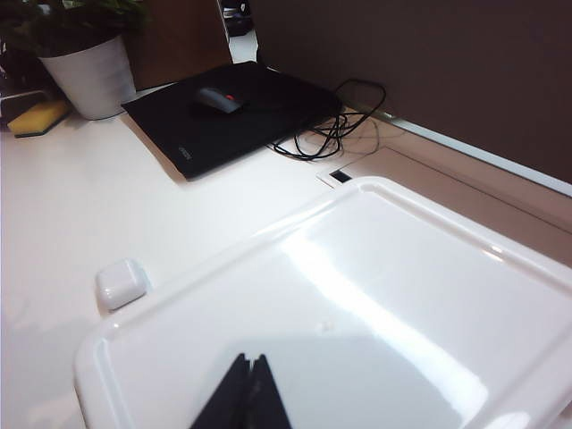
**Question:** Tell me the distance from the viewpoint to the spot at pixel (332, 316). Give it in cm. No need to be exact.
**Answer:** 16 centimetres

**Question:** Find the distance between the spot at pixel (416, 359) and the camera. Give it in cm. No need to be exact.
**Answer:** 14 centimetres

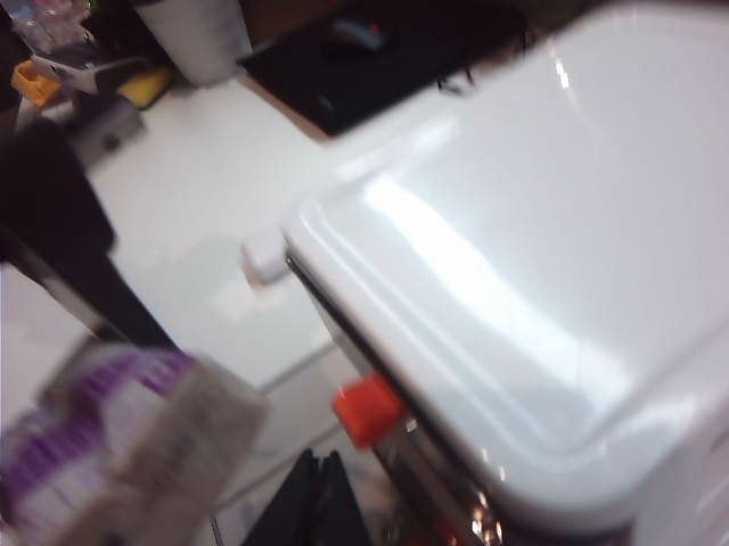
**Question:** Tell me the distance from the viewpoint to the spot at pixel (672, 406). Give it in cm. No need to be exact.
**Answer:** 10 centimetres

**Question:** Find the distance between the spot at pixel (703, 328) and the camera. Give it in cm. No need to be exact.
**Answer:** 11 centimetres

